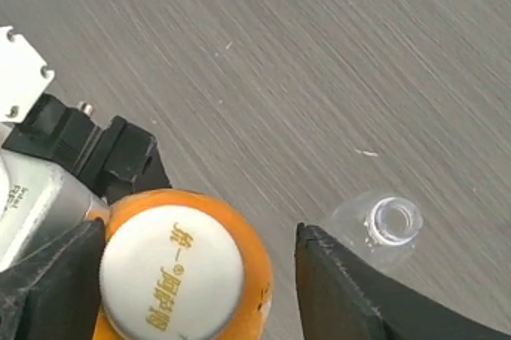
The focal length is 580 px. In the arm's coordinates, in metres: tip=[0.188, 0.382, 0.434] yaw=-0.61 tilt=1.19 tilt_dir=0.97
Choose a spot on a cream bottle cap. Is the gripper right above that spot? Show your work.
Cream bottle cap: pixel (172, 278)
Where the gripper would land: (190, 234)
Error right in the picture ≈ -0.004 m
Error up in the picture ≈ -0.012 m
Picture right, in the arm's axes = (cos(yaw), sin(yaw)) = (cos(-0.61), sin(-0.61)) = (0.820, -0.573)
Picture up, in the arm's axes = (-sin(yaw), cos(yaw)) = (0.573, 0.820)
Move = error right × picture right + error up × picture up = -0.004 × (0.820, -0.573) + (-0.012) × (0.573, 0.820) = (-0.010, -0.008) m
Target = tip + move = (0.188, 0.382) + (-0.010, -0.008) = (0.178, 0.374) m
Length of the move = √((-0.010)² + (-0.008)²) = 0.013 m
Lined up (within 0.02 m)? 0.013 < 0.02, so yes
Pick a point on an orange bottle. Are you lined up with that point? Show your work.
Orange bottle: pixel (237, 334)
Where the gripper would land: (190, 234)
Error right in the picture ≈ 0.012 m
Error up in the picture ≈ -0.024 m
Picture right, in the arm's axes = (cos(yaw), sin(yaw)) = (cos(-0.61), sin(-0.61)) = (0.820, -0.573)
Picture up, in the arm's axes = (-sin(yaw), cos(yaw)) = (0.573, 0.820)
Move = error right × picture right + error up × picture up = 0.012 × (0.820, -0.573) + (-0.024) × (0.573, 0.820) = (-0.004, -0.027) m
Target = tip + move = (0.188, 0.382) + (-0.004, -0.027) = (0.184, 0.355) m
Length of the move = √((-0.004)² + (-0.027)²) = 0.027 m
Lined up (within 0.02 m)? 0.027 ≥ 0.02, so no
